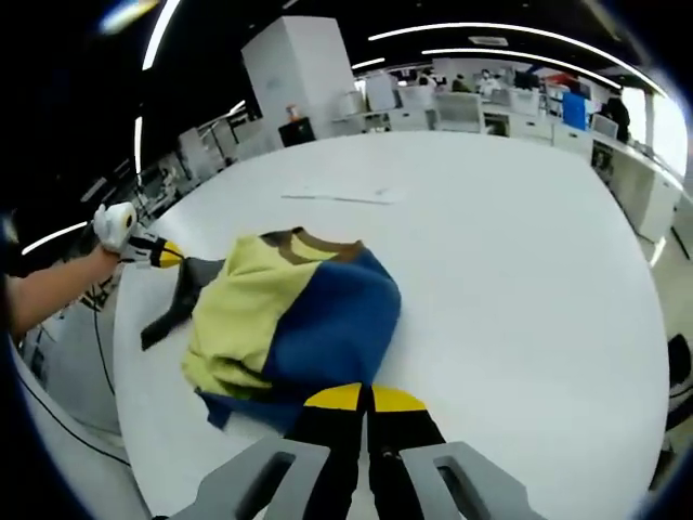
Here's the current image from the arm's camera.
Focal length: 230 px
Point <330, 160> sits 621 mm from the camera.
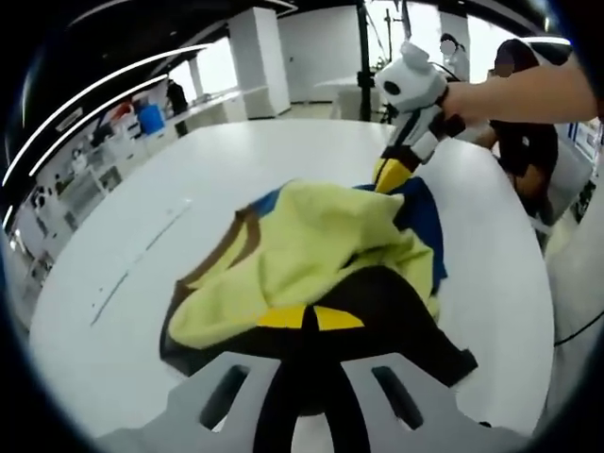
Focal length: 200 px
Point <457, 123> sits 148 mm from the camera.
